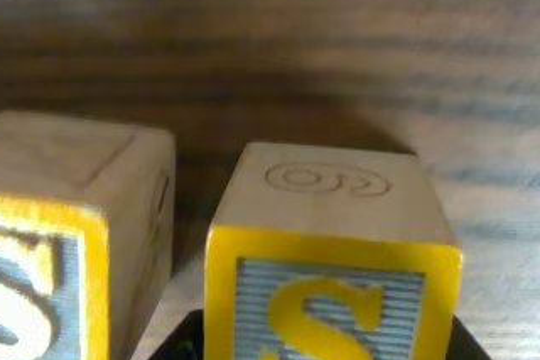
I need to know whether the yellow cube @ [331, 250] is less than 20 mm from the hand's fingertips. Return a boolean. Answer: false
